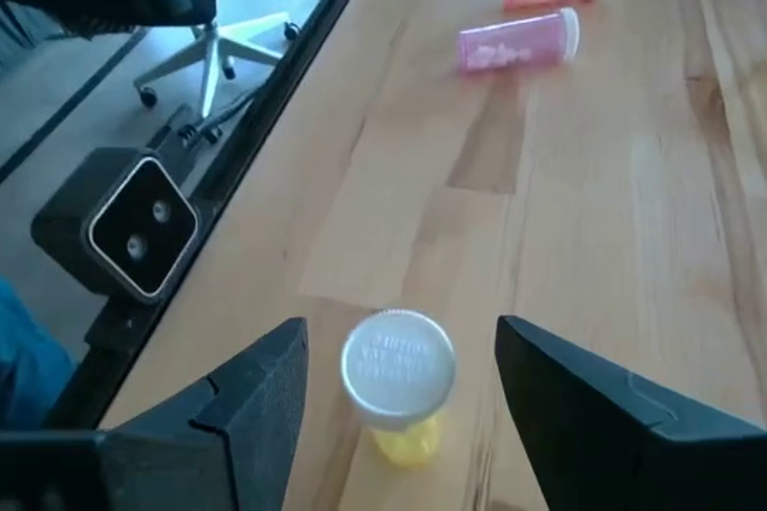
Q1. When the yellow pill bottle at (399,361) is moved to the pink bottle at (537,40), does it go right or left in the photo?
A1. Right

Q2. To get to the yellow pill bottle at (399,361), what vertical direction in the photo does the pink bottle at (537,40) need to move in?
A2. Down

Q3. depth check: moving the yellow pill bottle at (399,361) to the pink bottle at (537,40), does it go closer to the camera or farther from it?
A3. Farther

